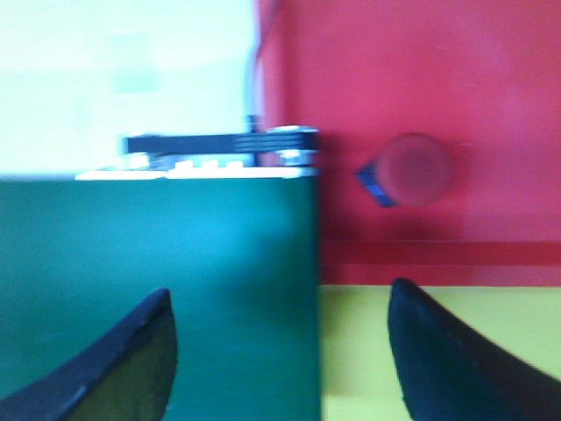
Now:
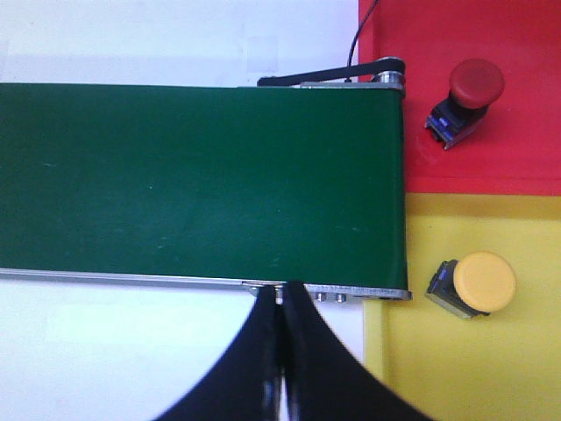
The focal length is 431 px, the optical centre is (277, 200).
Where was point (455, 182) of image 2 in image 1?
[383, 273]
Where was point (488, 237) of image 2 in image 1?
hidden
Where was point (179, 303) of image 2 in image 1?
hidden
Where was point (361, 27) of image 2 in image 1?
[264, 38]
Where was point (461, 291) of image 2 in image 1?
out of view
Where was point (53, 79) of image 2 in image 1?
out of view
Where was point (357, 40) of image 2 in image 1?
[258, 58]
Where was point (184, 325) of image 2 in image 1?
out of view
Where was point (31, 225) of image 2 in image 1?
out of view
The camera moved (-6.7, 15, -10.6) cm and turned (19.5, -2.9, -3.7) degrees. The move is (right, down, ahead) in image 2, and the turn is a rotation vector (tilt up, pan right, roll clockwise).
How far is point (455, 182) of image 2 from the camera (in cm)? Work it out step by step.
Same point in image 1: (383, 273)
Lens distortion: small
Without the rotation = (383, 273) rotated by (-19.5, 2.9, 3.7) degrees = (412, 451)
Shift in y = 451 − 182 = 269 px
Pixels from centre = 451 − 200 = 251 px
Depth = (focal length × move down − pixels from centre × move ahead) ÷ shift = (431 × 15 − 251 × (-10.6)) ÷ 269 = (6465 − (-2660.6)) ÷ 269 = 9125.6 ÷ 269 = 33.9 cm
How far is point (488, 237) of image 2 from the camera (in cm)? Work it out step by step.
Same point in image 1: hidden, so can't triangulate
Depth by eye ≈ 35.6 cm
